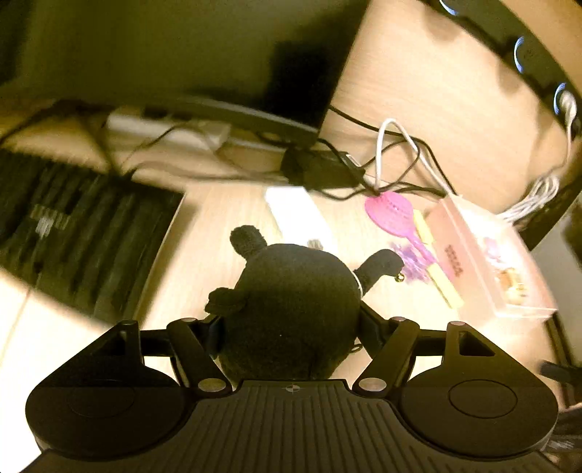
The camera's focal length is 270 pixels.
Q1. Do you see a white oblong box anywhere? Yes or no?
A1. Yes.

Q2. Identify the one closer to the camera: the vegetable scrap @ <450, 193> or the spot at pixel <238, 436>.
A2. No vegetable scrap visible.

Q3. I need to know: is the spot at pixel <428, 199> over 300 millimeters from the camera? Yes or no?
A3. Yes.

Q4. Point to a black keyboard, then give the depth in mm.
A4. <73, 233>, 156 millimeters

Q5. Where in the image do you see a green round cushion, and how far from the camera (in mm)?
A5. Not in view.

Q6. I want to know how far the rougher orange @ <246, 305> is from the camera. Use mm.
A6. Can't see any rougher orange.

